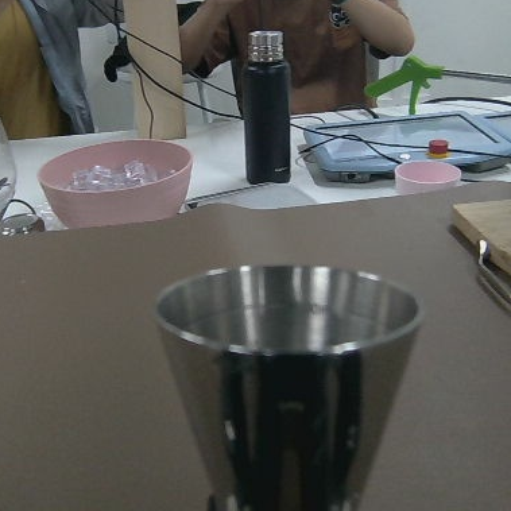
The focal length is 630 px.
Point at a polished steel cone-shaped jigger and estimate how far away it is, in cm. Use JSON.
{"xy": [289, 355], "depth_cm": 16.5}
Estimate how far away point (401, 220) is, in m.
0.58
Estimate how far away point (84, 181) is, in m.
0.82
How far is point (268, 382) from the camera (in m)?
0.17
